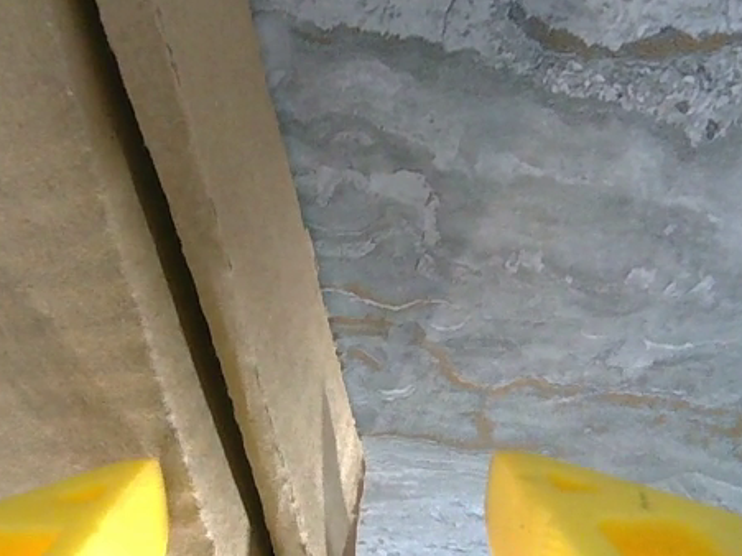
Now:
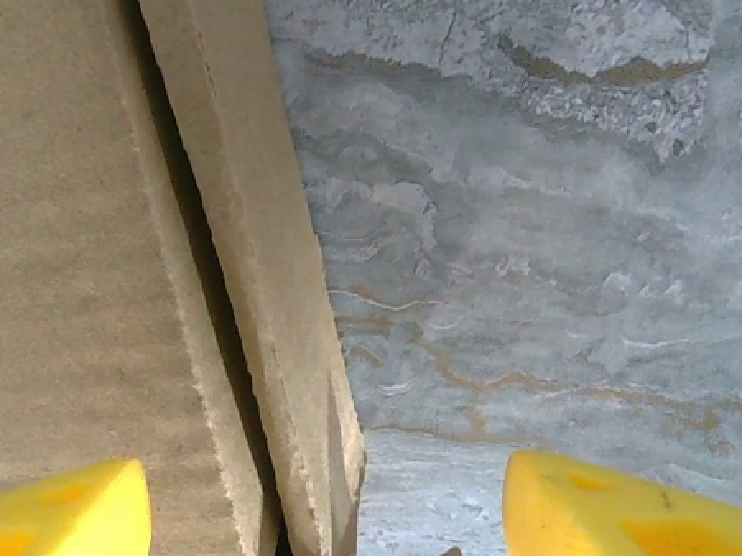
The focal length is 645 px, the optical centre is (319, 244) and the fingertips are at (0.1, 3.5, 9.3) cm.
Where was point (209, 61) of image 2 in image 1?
[171, 42]
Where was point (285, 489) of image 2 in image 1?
[274, 524]
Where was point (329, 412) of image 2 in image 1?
[324, 426]
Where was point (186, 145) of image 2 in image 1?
[148, 142]
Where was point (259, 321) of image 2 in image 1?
[239, 342]
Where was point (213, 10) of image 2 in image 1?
out of view
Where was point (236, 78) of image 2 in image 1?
[206, 60]
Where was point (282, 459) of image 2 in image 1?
[269, 492]
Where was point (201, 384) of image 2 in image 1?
[174, 414]
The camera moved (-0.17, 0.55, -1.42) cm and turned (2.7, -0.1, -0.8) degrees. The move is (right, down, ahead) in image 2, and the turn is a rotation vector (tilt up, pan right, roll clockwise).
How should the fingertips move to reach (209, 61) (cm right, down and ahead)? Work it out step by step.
In image 1: (171, 42)
Lens distortion: small
Without the rotation = (171, 42) rotated by (-2.7, 0.1, 0.8) degrees = (177, 73)
Shift in x = 177 - 209 = -32 px
Pixels from centre = 177 - 319 = -142 px
Depth = (focal length * move right - pixels from centre * move ahead) / shift = (645 * (-0.17) - (-142) * (-1.42)) / (-32) = (-109.65 - 201.64) / (-32) = -311.29 / (-32) = 9.7 cm
Right of the camera = (x - centre x) * depth / focal length = (209 - 319) * 9.7 / 645 = -1.7 cm
Down from the camera = (y - centre y) * depth / focal length = (61 - 244) * 9.7 / 645 = -2.8 cm
From the fingertips = (right, down, depth) - fingertips = (-1.7, -2.8, 9.7) - (0.1, 3.5, 9.3) = (-1.8, -6.3, 0.4) cm
Would the fingertips close on that exact spot? no
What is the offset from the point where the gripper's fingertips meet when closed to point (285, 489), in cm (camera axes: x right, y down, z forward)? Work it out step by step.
In image 1: (274, 524)
Lens distortion: small
Without the rotation = (274, 524) rotated by (-2.7, 0.1, 0.8) degrees = (270, 560)
Shift in y = 560 - 489 = 71 px
Pixels from centre = 560 - 244 = 316 px
Depth = (focal length * move down - pixels from centre * move ahead) / shift = (645 * 0.55 - 316 * (-1.42)) / 71 = (354.75 - (-448.72)) / 71 = 803.47 / 71 = 11.3 cm
Right of the camera = (x - centre x) * depth / focal length = (285 - 319) * 11.3 / 645 = -0.6 cm
Down from the camera = (y - centre y) * depth / focal length = (489 - 244) * 11.3 / 645 = 4.3 cm
From the fingertips = (right, down, depth) - fingertips = (-0.6, 4.3, 11.3) - (0.1, 3.5, 9.3) = (-0.7, 0.8, 2.0) cm
Would the fingertips close on that exact spot? maybe
